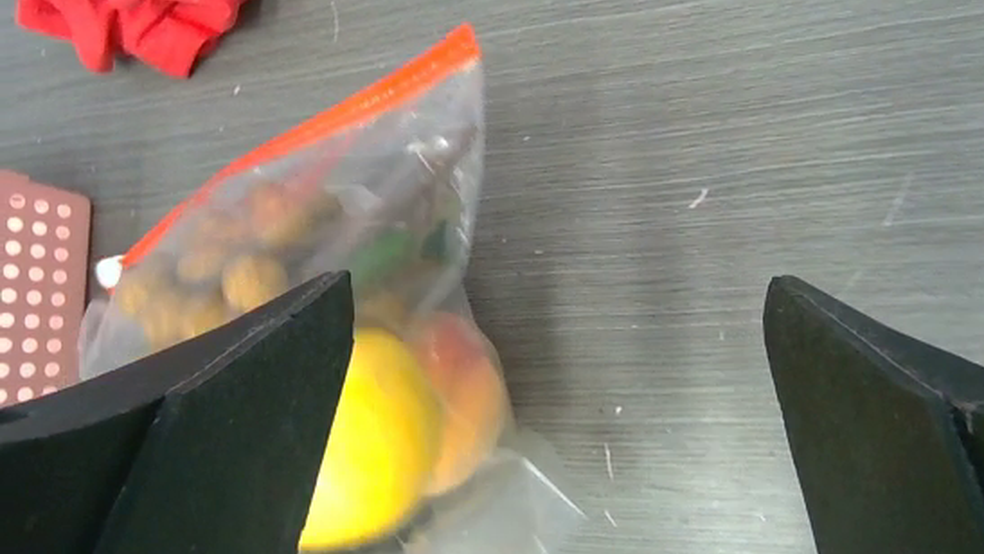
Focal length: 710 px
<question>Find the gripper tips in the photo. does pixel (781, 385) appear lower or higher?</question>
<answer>Lower</answer>
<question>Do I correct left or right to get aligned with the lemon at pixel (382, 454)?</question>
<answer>Left</answer>
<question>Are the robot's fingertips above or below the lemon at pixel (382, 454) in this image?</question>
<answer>Above</answer>
